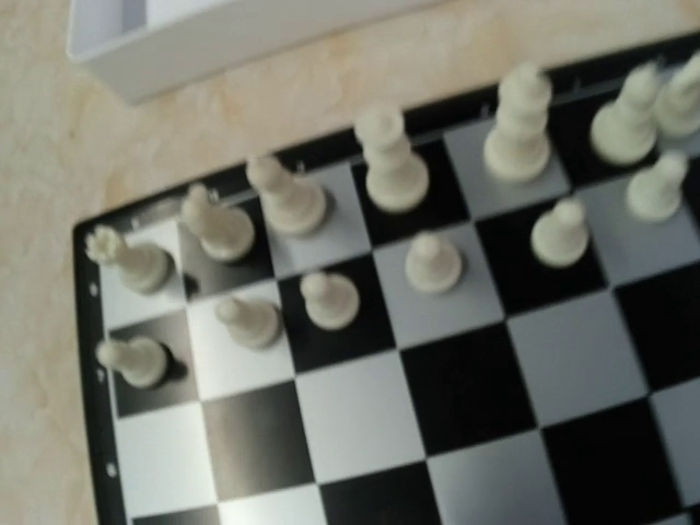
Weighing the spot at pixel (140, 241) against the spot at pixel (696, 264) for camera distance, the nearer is the spot at pixel (696, 264).
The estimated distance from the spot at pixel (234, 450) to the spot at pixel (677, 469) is 124 millimeters.
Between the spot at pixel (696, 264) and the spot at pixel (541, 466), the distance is 73 millimeters.
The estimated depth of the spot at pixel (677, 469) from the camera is 129 millimeters.
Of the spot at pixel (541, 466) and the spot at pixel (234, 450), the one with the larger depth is the spot at pixel (234, 450).
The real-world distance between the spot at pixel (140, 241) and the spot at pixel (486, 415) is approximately 128 millimeters.
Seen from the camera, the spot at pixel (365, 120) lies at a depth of 140 millimeters.
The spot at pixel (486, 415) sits 146 millimeters from the camera.
